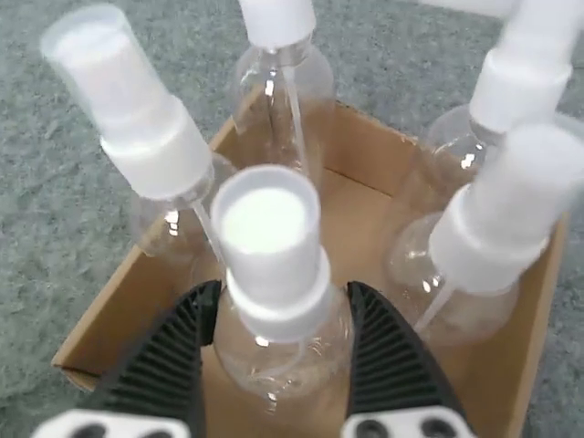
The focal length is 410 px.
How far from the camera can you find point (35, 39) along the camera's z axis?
0.41 metres

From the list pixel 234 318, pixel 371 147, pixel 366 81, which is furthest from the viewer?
pixel 366 81

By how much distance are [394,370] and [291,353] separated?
33 millimetres

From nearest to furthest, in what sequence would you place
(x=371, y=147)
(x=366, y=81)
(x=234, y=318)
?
(x=234, y=318)
(x=371, y=147)
(x=366, y=81)

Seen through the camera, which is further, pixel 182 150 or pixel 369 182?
pixel 369 182

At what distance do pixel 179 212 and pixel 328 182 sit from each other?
183mm

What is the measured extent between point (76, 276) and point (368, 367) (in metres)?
0.24

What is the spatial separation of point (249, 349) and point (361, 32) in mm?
390

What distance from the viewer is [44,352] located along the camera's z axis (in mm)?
252

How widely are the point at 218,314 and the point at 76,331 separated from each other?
0.10 metres

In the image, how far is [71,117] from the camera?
0.35 metres

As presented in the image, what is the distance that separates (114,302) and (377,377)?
0.14 meters

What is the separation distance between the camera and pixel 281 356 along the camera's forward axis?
0.391 feet

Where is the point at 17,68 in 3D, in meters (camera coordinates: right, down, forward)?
(-0.264, -0.141, 0.384)

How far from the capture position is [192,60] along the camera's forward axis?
1.300ft

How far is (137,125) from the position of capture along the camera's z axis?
0.12m

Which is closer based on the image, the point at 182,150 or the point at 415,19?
the point at 182,150

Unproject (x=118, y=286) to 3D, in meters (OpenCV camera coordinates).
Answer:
(-0.085, 0.031, 0.195)

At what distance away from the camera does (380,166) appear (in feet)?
0.96

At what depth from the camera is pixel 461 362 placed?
0.777 ft

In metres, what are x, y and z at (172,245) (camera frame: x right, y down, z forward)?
(-0.051, 0.010, 0.163)

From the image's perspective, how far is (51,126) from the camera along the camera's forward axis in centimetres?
34.8

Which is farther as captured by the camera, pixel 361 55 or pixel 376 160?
pixel 361 55
